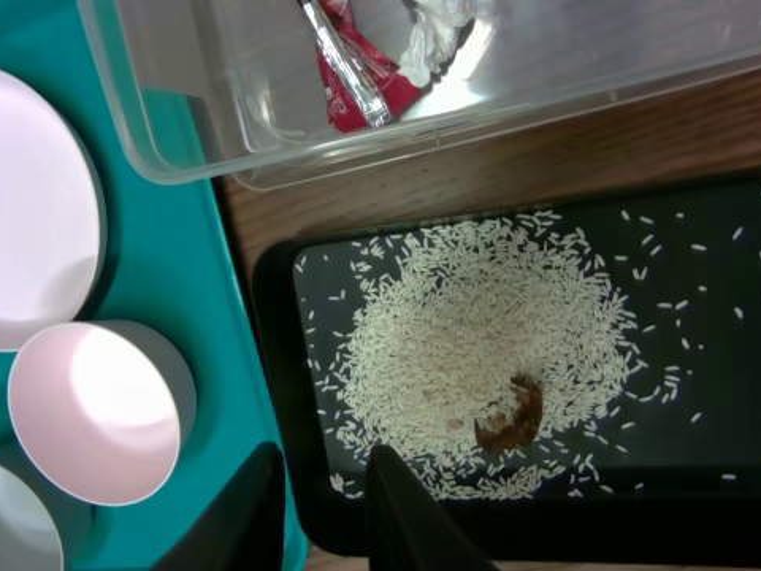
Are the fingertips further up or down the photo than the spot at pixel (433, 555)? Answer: up
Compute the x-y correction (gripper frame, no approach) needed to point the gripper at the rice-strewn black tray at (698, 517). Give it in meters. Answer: right 0.202 meters and down 0.157 meters
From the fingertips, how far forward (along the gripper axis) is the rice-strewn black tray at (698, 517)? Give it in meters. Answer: 0.127 meters
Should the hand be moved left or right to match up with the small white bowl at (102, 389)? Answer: left
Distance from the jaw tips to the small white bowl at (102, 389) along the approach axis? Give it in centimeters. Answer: 21.6 centimeters
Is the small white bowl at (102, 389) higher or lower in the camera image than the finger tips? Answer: higher
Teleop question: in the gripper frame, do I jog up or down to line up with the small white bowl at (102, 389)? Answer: down
